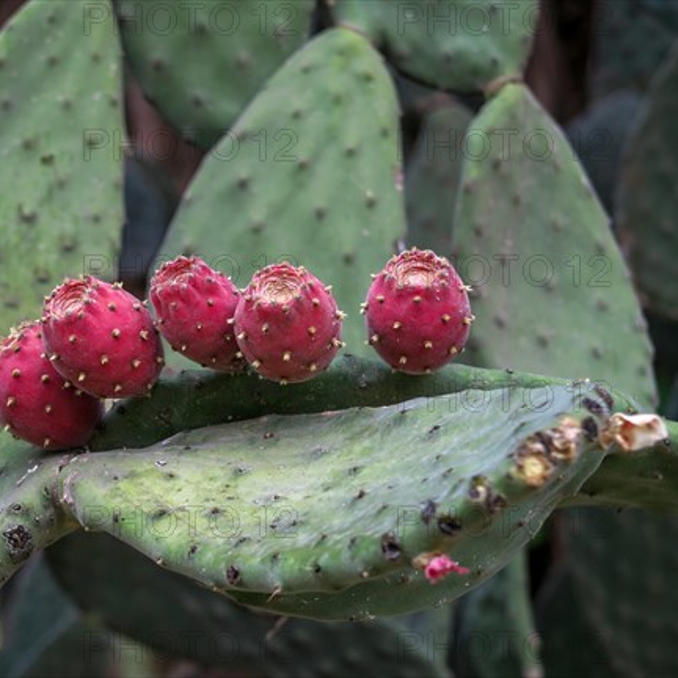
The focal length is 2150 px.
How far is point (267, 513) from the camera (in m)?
0.951
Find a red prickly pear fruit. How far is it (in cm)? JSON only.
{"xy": [35, 393], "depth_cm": 104.9}
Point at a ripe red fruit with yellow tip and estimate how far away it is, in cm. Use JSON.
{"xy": [418, 313], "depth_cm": 101.7}
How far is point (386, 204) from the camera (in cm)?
137.5
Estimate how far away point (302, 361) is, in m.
1.012
